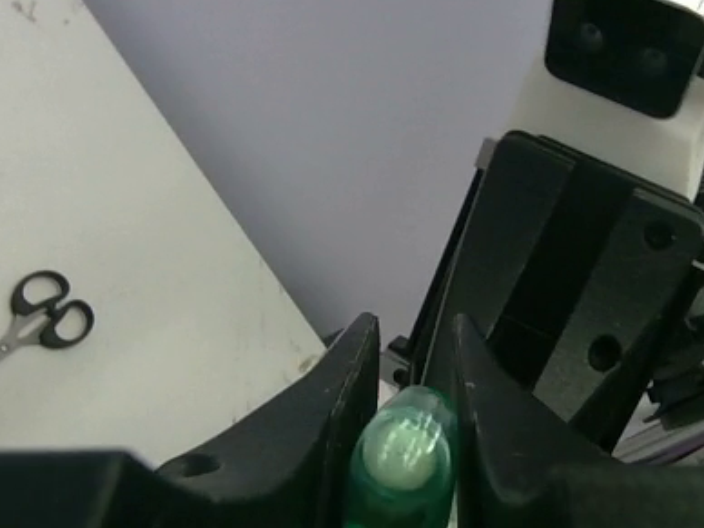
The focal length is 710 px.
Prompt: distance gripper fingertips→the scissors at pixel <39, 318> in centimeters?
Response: 44.3 cm.

